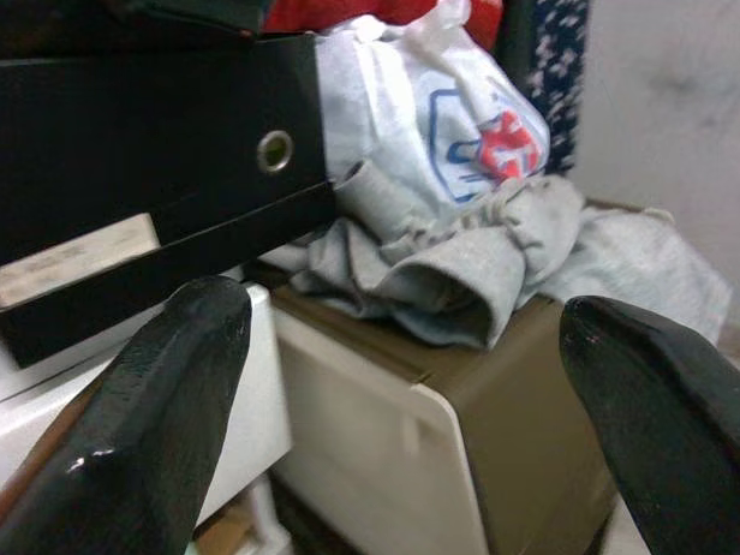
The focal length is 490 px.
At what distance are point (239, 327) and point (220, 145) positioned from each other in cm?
19.9

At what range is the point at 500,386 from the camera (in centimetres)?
28.9

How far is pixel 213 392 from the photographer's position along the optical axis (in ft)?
0.253

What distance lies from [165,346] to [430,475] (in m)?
0.275

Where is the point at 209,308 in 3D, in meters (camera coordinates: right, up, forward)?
(-0.027, -0.005, 0.082)

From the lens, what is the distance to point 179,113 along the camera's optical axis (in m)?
0.242

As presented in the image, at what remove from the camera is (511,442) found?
298 millimetres

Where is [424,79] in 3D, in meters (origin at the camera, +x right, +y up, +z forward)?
(0.046, 0.168, 0.411)

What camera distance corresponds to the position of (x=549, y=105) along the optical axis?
1.109 metres

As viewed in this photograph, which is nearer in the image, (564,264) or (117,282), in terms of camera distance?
(117,282)

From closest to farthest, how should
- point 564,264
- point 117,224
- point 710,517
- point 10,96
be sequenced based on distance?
point 710,517
point 10,96
point 117,224
point 564,264

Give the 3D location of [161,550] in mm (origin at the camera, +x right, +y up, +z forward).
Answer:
(-27, -36, 64)

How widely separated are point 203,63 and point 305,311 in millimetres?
173

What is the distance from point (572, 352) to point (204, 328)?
0.228 ft

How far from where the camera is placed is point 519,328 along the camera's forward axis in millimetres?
316

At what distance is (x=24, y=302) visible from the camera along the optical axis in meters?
0.217

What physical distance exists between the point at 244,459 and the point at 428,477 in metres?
0.143

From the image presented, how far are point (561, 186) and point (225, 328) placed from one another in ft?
1.305

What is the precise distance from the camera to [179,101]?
24.0 cm

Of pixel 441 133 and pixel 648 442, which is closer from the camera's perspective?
pixel 648 442

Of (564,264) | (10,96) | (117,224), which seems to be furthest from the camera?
(564,264)

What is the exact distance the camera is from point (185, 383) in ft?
0.216

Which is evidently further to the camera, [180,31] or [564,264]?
[564,264]
